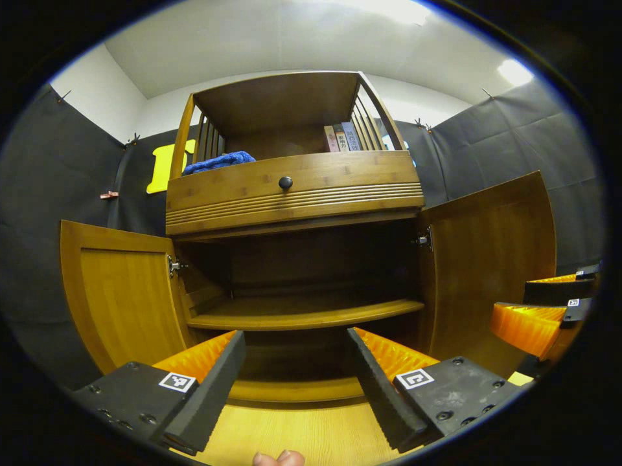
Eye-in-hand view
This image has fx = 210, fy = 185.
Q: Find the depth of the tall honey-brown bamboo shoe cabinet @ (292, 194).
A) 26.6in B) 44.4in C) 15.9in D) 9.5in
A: C) 15.9in
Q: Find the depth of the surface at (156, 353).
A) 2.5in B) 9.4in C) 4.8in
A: B) 9.4in
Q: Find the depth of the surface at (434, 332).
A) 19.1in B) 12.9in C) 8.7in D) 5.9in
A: B) 12.9in
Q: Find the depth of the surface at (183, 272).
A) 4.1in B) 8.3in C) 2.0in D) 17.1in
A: D) 17.1in
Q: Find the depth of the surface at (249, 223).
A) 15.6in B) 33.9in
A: A) 15.6in
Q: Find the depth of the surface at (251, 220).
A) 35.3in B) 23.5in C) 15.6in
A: C) 15.6in
